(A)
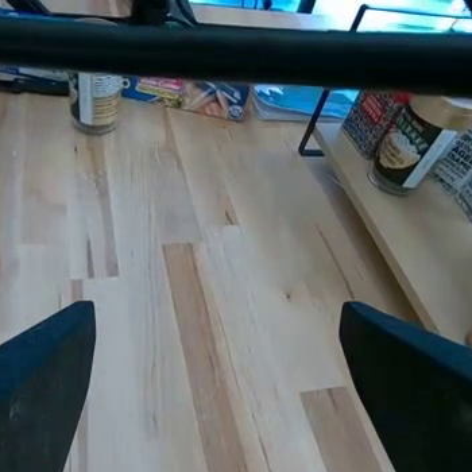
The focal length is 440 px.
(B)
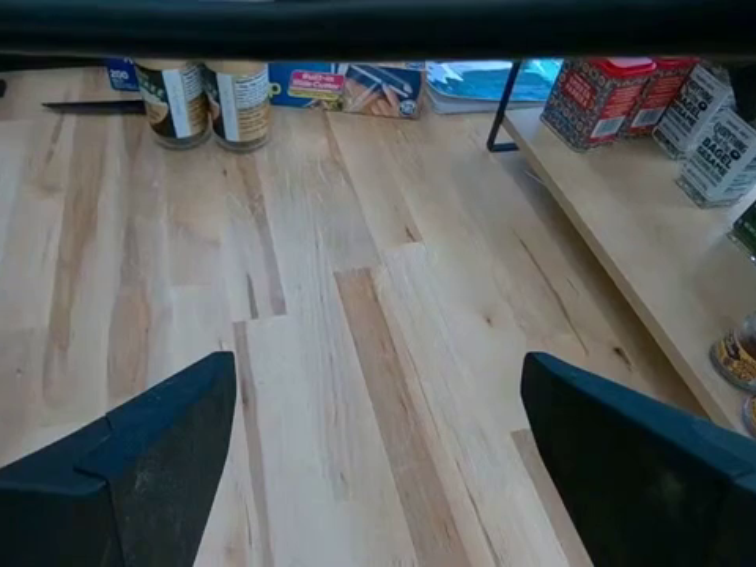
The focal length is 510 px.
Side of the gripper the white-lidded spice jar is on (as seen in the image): left
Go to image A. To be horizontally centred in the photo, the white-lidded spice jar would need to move left.
